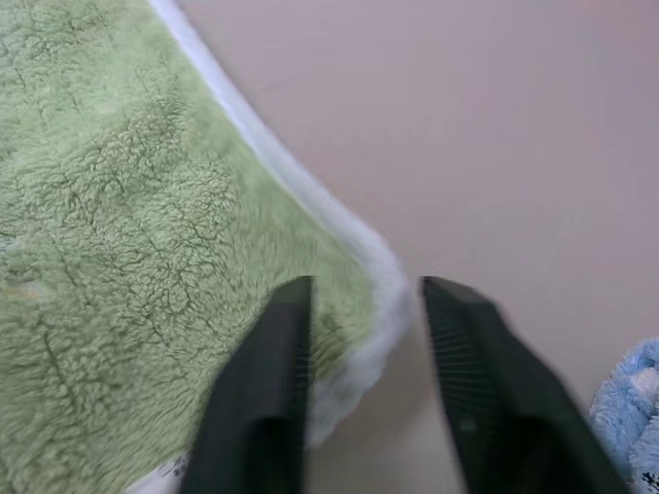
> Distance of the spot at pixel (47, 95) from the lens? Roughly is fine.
5 inches.
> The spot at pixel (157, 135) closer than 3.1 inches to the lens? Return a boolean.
False
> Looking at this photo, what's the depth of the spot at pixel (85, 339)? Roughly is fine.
4 inches.
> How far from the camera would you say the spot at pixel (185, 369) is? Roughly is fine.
4 inches.
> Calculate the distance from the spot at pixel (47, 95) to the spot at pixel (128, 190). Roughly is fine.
2 inches.
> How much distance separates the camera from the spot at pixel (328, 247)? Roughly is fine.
4 inches.
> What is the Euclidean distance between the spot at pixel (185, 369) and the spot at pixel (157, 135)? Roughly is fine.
3 inches.
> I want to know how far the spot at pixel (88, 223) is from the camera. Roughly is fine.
4 inches.
